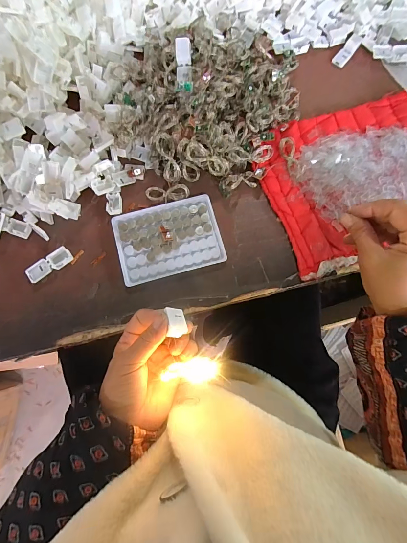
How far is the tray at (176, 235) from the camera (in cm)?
35.9
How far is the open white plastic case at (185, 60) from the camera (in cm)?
35.0
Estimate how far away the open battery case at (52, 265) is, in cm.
35.2
